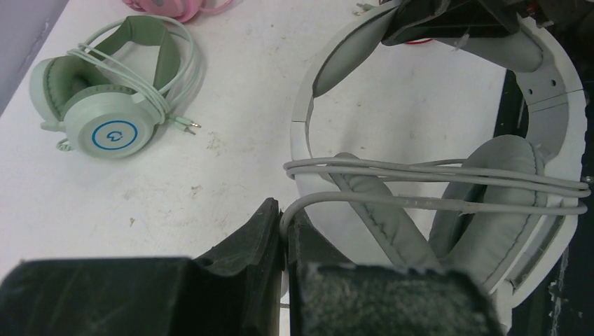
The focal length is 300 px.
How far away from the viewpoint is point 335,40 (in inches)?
7.44

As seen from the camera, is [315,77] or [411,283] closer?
[411,283]

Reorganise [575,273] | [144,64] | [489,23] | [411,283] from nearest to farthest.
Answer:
[411,283]
[489,23]
[575,273]
[144,64]

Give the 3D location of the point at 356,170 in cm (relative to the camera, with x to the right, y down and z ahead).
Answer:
(3.6, -0.1, 17.9)

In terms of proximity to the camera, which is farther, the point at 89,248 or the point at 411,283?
the point at 89,248

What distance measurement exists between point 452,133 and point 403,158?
7.2 centimetres

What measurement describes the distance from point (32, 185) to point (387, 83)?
52.8 cm

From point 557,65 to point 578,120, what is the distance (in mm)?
37

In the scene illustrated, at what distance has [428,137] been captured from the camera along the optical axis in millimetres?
396

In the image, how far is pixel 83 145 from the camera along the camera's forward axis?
14.36 inches

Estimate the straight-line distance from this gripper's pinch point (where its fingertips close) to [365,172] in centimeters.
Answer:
5.6

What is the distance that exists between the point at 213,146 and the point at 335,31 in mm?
246

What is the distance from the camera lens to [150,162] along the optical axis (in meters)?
0.425

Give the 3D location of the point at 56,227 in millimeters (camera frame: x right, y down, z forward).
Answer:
(-330, 78, 414)

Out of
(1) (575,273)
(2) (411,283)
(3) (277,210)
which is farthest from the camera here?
(1) (575,273)

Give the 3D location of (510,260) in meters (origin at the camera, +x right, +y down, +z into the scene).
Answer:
(0.121, 0.050, 0.168)

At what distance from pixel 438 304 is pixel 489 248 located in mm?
174

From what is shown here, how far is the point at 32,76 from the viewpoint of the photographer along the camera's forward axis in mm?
361

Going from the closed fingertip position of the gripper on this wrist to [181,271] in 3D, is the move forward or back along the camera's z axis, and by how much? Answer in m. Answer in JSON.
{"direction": "back", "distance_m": 0.114}

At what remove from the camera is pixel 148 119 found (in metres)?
0.394

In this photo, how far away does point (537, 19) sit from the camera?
0.150 meters

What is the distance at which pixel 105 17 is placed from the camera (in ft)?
1.630

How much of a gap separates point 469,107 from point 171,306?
453 millimetres

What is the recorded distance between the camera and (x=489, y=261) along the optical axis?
171mm

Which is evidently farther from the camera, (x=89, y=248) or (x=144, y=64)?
(x=144, y=64)

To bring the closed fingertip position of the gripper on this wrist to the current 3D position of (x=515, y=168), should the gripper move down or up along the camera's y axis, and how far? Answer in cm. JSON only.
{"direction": "up", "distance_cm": 1.9}

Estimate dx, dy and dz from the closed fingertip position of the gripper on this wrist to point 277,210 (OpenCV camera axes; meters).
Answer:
(-0.002, -0.001, -0.022)
